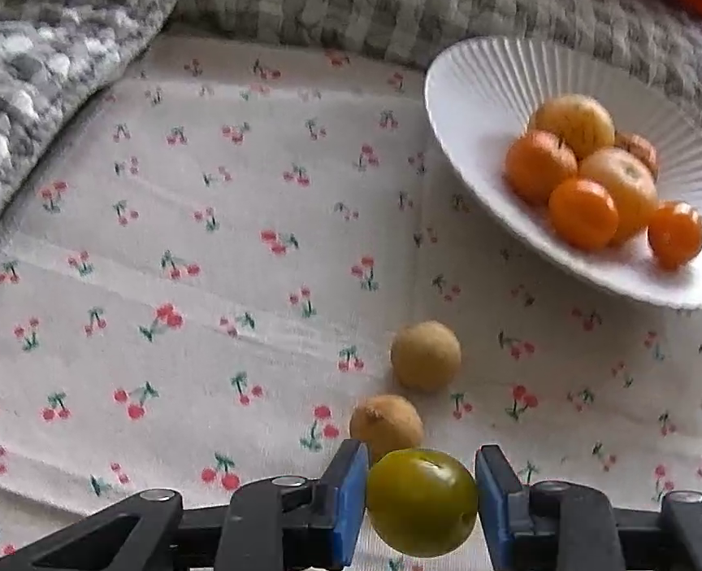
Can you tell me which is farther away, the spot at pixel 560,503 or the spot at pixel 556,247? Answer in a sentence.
Of the two, the spot at pixel 560,503 and the spot at pixel 556,247, the farther is the spot at pixel 556,247.
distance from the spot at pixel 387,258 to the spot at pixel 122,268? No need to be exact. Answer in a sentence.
The spot at pixel 387,258 and the spot at pixel 122,268 sit about 12 centimeters from each other.
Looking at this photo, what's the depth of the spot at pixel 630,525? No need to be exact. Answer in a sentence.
The distance from the camera to the spot at pixel 630,525 is 9 centimeters.
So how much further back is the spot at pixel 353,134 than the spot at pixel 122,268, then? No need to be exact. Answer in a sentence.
How much farther the spot at pixel 353,134 is than the spot at pixel 122,268 from the camera: 8 centimeters.
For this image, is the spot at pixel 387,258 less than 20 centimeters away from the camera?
No.
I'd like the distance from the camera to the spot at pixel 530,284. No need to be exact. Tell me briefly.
The spot at pixel 530,284 sits 29 centimeters from the camera.
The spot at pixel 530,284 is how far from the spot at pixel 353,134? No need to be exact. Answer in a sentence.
Measured point to point, the spot at pixel 353,134 and the spot at pixel 530,284 are 13 centimeters apart.
